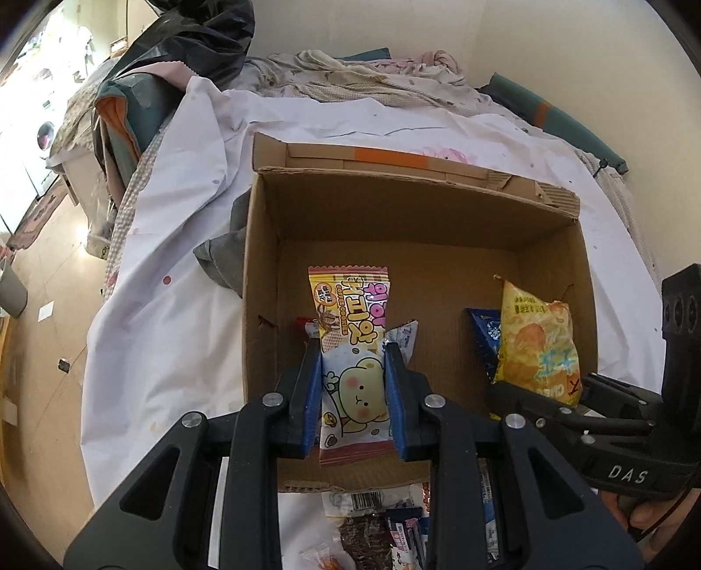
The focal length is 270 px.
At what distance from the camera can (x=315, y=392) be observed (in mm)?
87

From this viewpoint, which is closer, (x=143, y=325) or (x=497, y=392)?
(x=497, y=392)

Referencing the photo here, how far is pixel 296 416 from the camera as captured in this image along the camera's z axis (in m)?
0.07

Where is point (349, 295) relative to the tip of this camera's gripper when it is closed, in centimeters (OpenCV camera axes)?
(-0.1, -2.9, -1.8)

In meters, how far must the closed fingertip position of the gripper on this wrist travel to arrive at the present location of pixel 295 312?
0.11

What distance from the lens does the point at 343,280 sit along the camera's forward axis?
0.377ft

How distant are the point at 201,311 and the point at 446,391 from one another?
0.25 m

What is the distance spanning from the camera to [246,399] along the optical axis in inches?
4.38

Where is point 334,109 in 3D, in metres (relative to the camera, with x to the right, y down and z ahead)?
(-0.045, -0.451, 0.605)

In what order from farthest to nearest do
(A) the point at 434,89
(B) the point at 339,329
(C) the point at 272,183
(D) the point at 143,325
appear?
(A) the point at 434,89
(D) the point at 143,325
(C) the point at 272,183
(B) the point at 339,329

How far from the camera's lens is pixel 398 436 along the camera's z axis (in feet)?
0.23

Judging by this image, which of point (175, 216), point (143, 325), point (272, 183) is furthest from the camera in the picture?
point (175, 216)

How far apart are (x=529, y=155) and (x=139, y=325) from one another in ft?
2.92

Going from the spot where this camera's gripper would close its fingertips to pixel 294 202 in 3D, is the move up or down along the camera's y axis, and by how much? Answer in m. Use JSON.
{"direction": "up", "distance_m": 0.088}

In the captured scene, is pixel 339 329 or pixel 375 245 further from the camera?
pixel 375 245

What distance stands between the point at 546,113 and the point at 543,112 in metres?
0.02

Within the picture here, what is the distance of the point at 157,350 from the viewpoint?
207 mm

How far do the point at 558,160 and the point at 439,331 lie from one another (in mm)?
728

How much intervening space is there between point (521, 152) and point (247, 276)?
0.76 meters

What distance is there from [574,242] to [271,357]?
284 millimetres

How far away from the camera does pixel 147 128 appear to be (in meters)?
0.28

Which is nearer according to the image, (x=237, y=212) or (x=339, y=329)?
(x=339, y=329)

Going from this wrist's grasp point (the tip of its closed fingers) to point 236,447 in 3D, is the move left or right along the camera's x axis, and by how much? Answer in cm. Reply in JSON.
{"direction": "left", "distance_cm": 2.9}

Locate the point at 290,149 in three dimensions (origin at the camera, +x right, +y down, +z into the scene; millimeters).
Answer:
(-74, -159, 292)

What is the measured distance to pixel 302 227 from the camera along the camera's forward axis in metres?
0.21

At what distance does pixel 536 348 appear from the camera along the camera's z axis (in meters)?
0.11

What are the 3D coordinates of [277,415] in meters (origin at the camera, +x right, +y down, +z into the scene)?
(-0.022, 0.040, 0.072)
